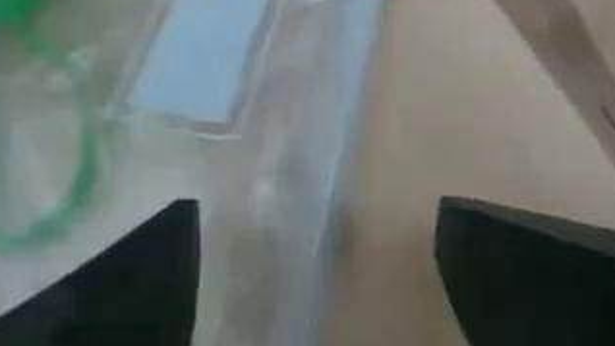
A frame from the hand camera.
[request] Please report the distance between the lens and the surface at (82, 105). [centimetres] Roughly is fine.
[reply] approximately 14 cm
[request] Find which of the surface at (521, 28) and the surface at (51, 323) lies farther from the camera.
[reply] the surface at (521, 28)
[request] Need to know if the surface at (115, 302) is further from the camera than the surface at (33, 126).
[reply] no
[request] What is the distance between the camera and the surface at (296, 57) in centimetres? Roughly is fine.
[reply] approximately 13 cm
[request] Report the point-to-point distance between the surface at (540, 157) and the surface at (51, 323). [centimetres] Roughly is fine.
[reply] approximately 9 cm
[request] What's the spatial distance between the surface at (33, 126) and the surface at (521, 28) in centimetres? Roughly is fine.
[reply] approximately 11 cm
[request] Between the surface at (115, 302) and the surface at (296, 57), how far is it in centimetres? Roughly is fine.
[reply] approximately 8 cm
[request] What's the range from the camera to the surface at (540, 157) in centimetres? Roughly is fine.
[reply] approximately 12 cm
